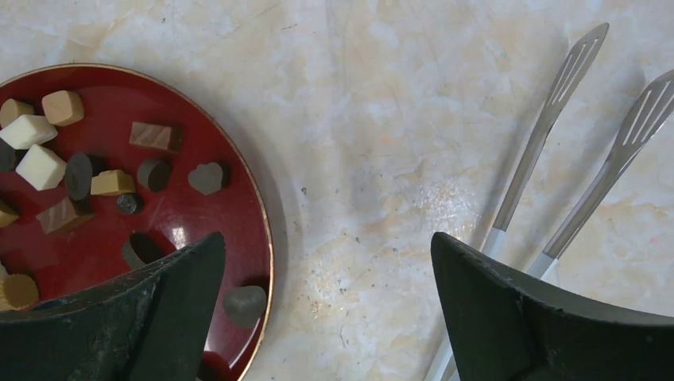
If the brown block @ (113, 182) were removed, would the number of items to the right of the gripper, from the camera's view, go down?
No.
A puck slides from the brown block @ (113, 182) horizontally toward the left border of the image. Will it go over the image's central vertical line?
No.
